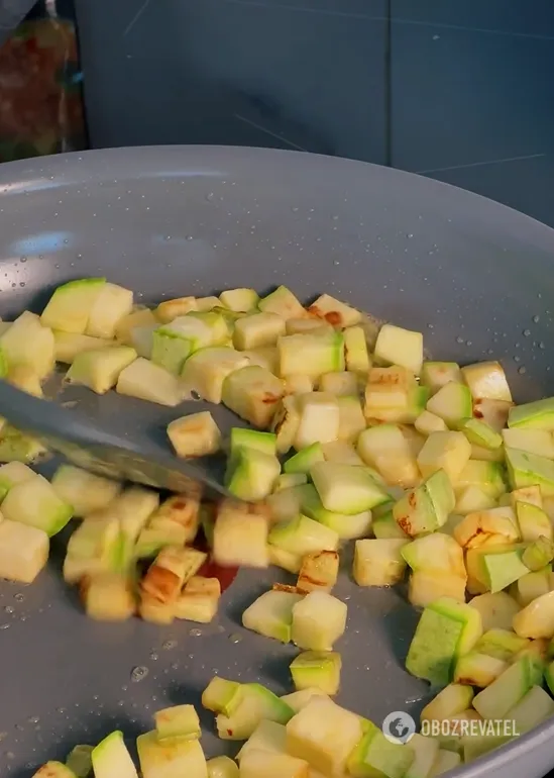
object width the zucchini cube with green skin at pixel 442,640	13mm.
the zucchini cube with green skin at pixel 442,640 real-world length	20mm.
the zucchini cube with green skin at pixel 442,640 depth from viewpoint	351mm.
